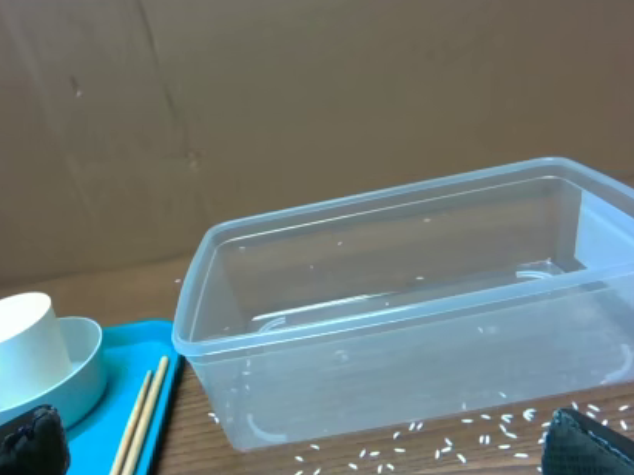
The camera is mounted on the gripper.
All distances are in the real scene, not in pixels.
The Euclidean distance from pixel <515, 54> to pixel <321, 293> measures 339 millimetres.
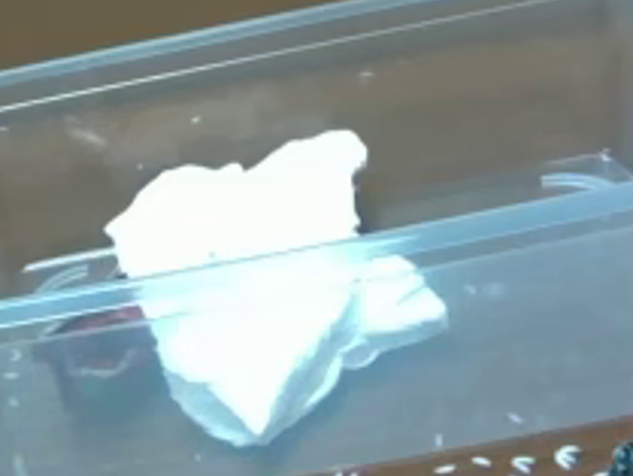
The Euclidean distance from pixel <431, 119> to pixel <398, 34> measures 47 millimetres.
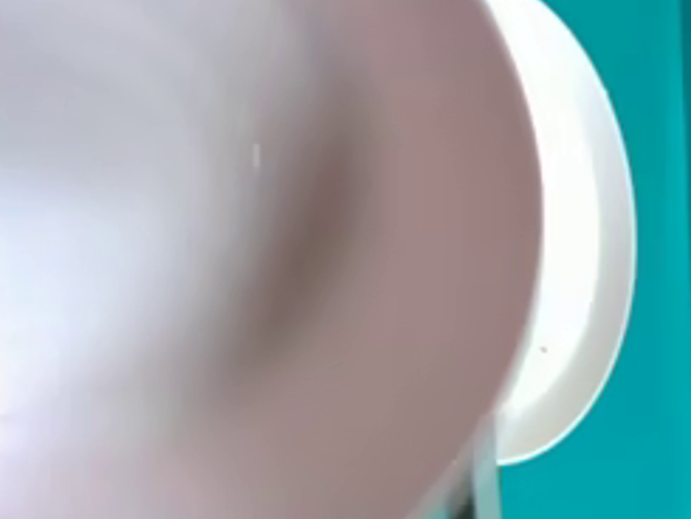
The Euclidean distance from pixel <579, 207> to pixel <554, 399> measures 88 millimetres.
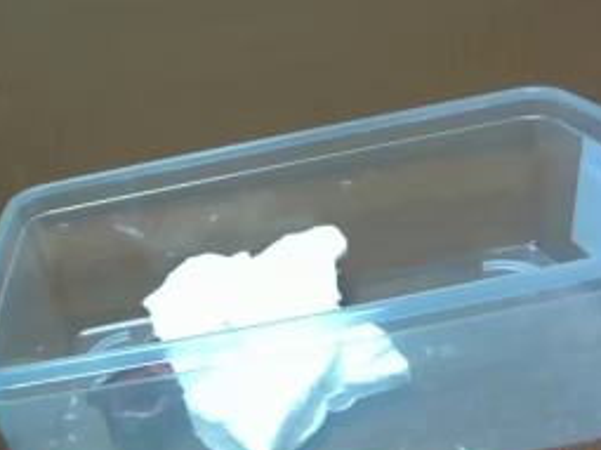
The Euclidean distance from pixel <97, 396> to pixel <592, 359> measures 193 millimetres.
